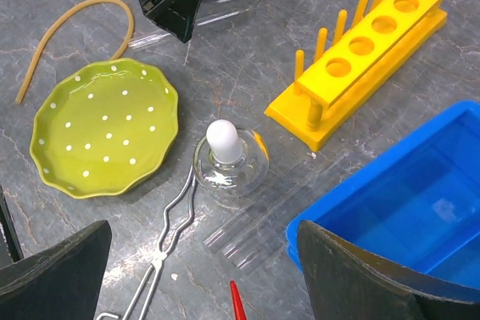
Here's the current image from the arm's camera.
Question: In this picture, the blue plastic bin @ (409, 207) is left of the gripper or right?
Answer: Right!

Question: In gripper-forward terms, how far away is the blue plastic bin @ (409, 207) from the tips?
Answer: Roughly 0.117 meters.

